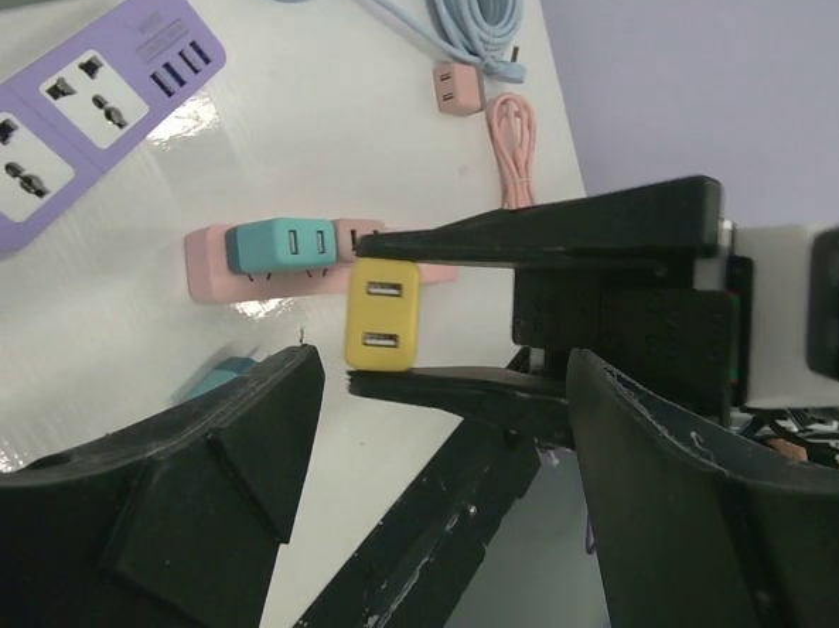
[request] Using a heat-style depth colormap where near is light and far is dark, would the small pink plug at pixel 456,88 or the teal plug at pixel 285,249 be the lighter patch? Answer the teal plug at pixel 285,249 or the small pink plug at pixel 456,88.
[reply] the teal plug
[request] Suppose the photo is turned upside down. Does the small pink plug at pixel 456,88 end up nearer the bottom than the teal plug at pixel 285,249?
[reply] yes
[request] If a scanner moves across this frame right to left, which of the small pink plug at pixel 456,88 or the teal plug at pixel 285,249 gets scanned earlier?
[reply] the small pink plug
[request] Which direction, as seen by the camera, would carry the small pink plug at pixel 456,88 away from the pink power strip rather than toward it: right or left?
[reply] right
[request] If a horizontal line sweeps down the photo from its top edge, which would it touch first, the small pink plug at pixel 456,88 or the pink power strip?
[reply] the small pink plug
